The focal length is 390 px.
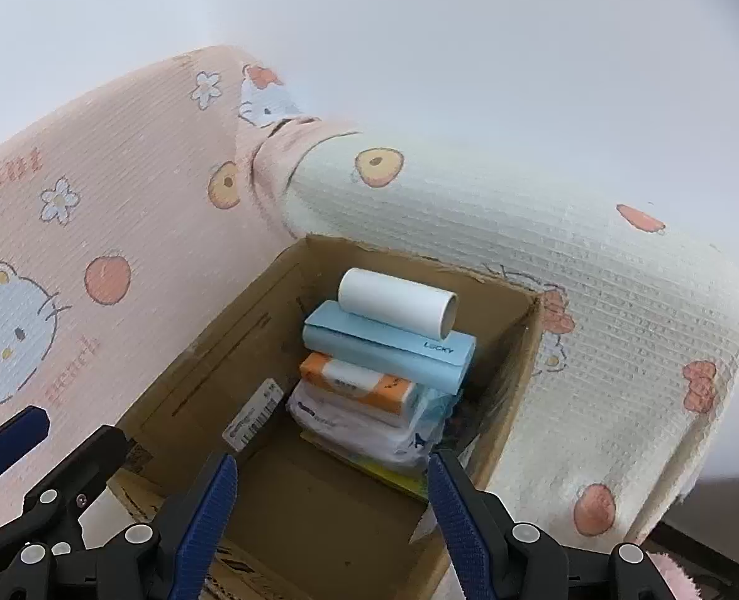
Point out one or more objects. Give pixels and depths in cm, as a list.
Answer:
- white roll (397,302): 33.7 cm
- blue carton (391,349): 34.2 cm
- orange pack (360,387): 34.6 cm
- white pouch (360,427): 36.4 cm
- open box (177,396): 29.5 cm

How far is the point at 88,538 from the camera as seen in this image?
1.100 feet

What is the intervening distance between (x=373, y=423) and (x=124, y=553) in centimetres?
31.8

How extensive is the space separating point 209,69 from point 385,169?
0.32m

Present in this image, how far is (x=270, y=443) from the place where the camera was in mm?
419

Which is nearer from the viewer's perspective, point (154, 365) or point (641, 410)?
point (641, 410)

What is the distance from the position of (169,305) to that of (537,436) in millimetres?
492

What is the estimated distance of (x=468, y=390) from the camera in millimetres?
396

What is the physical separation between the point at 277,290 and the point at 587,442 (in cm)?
36.7

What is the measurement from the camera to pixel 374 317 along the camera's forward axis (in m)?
0.35

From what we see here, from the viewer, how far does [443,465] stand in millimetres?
108

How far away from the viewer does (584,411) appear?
356 millimetres

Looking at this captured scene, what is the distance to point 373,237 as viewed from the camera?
1.432 ft

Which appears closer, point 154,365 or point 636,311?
point 636,311

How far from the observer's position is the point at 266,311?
1.216 feet

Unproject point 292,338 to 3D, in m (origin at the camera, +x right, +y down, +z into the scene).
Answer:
(-0.082, 0.040, 0.405)

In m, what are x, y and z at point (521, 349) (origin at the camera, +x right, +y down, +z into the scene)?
(0.124, 0.037, 0.298)
